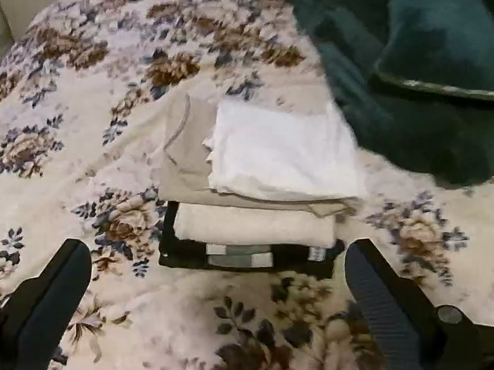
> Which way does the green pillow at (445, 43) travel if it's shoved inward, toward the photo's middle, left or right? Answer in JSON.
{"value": "left"}
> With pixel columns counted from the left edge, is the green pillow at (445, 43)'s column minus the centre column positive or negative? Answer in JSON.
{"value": "positive"}
